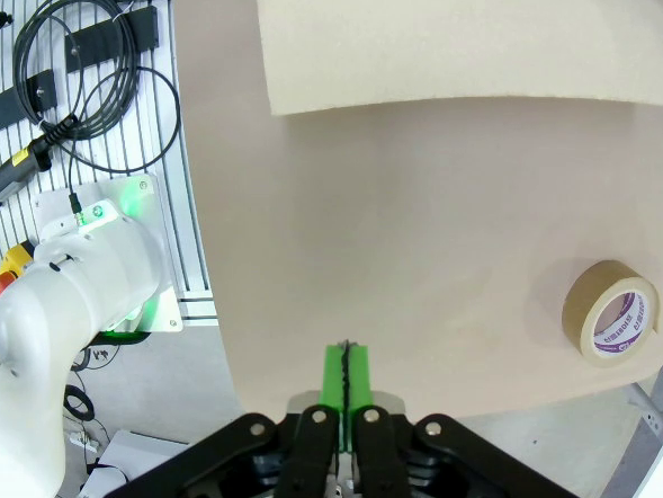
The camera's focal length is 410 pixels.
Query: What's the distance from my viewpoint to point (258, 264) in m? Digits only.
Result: 0.388
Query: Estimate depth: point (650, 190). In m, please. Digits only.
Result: 0.344
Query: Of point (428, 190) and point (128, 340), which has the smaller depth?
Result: point (428, 190)
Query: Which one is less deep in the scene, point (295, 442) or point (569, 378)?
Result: point (295, 442)
